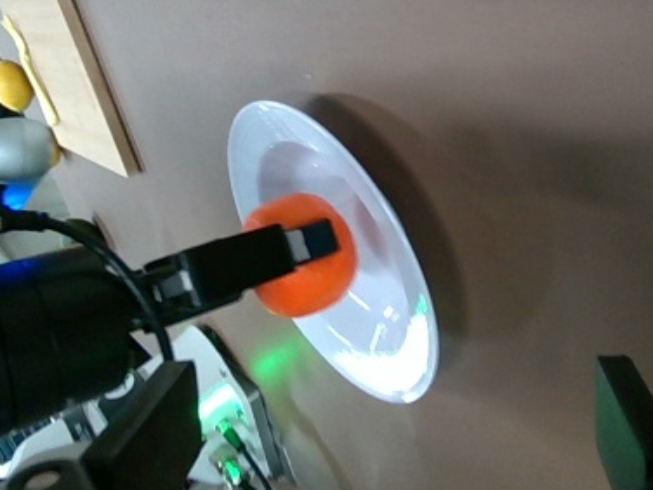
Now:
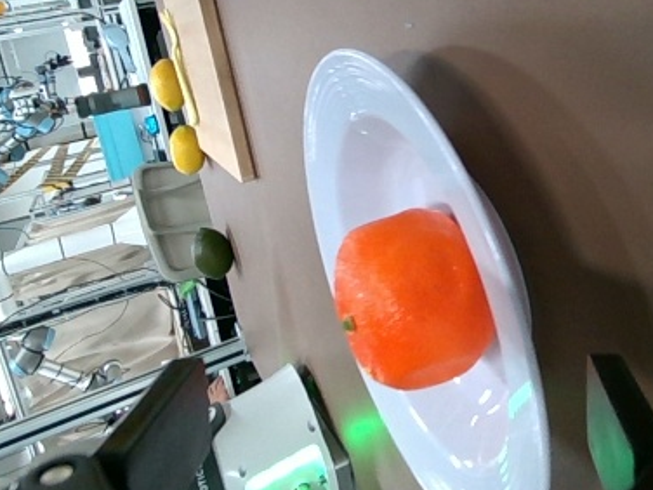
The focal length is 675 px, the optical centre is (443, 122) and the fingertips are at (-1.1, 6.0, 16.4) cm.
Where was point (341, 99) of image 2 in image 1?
[265, 132]
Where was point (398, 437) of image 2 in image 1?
[324, 350]
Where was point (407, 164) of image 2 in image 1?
[315, 168]
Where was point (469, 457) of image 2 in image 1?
[379, 349]
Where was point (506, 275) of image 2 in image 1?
[402, 235]
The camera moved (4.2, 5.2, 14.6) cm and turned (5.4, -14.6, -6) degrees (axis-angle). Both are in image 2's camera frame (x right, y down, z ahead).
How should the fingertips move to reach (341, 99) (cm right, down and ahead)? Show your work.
In image 1: (265, 132)
Lens distortion: small
Corrected for the turn = (265, 132) rotated by (-5.4, 14.6, 6) degrees = (437, 185)
Shift in x = 437 − 341 = 96 px
Pixels from centre = 437 − 443 = -6 px
Depth = (focal length × move right − pixels from centre × move ahead) ÷ shift = (675 × 4.2 − (-6) × 14.6) ÷ 96 = (2835 − (-87.6)) ÷ 96 = 2922.6 ÷ 96 = 30.4 cm
Right of the camera = (x − centre x) × depth ÷ focal length = (341 − 443) × 30.4 ÷ 675 = -4.6 cm
Down from the camera = (y − centre y) × depth ÷ focal length = (99 − 122) × 30.4 ÷ 675 = -1.0 cm
Offset = (right, down, depth) − fingertips = (-4.6, -1.0, 30.4) − (-1.1, 6.0, 16.4) = (-3.5, -7.0, 14.0) cm
Would the fingertips close on that exact spot? no
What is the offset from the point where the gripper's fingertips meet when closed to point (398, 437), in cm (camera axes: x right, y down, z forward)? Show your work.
In image 1: (324, 350)
Lens distortion: small
Corrected for the turn = (324, 350) rotated by (-5.4, 14.6, 6) degrees = (469, 414)
Shift in x = 469 − 398 = 71 px
Pixels from centre = 469 − 443 = 26 px
Depth = (focal length × move right − pixels from centre × move ahead) ÷ shift = (675 × 4.2 − 26 × 14.6) ÷ 71 = (2835 − 379.6) ÷ 71 = 2455.4 ÷ 71 = 34.6 cm
Right of the camera ≈ -2.3 cm
Down from the camera ≈ 16.3 cm
Offset = (right, down, depth) − fingertips = (-2.3, 16.3, 34.6) − (-1.1, 6.0, 16.4) = (-1.2, 10.3, 18.2) cm
Would the fingertips close on that exact spot? no
